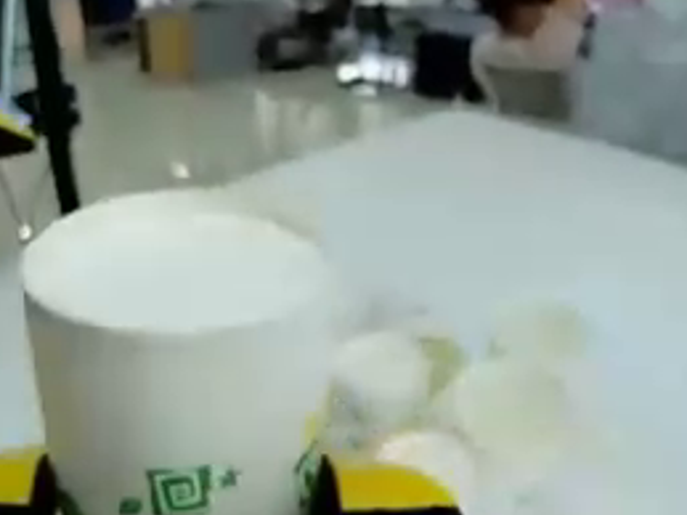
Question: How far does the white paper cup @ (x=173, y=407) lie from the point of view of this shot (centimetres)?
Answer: Maybe 7.6 cm.

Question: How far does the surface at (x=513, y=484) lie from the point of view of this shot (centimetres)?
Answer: Maybe 23.4 cm.

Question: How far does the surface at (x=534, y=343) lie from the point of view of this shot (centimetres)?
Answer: Maybe 32.5 cm.

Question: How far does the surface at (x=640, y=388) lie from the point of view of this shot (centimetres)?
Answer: Maybe 40.5 cm.

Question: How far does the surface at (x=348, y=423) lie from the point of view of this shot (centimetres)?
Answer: Maybe 30.0 cm.

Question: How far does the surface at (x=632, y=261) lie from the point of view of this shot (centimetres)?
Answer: Maybe 58.9 cm.

